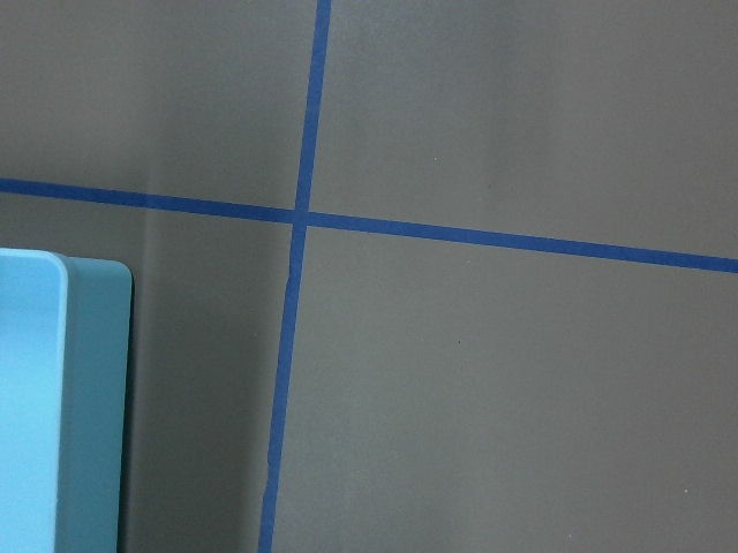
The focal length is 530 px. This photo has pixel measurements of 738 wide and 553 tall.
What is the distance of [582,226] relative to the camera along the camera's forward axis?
1.304 ft

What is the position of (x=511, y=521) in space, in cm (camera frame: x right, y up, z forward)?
(10.9, -18.9, 40.7)

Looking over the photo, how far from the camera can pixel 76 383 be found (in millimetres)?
307

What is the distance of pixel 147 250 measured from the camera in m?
0.39

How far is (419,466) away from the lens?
0.40m

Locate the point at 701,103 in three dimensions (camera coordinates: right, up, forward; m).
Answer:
(0.248, 0.128, 0.395)

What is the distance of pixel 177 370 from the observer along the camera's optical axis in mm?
396

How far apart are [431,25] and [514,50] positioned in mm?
64

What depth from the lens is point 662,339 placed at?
40.2cm

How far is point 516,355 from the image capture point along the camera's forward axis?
0.40 m

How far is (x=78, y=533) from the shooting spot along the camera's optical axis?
325 mm

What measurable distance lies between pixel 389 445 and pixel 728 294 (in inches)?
11.07

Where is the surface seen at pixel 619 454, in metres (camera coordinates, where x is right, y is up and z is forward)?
(0.191, -0.138, 0.406)

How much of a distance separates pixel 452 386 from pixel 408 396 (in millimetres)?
34

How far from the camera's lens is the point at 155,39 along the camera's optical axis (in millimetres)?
385

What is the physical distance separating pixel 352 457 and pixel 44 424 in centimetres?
22.8

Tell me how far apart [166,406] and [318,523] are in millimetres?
145

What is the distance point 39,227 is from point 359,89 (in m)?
0.26
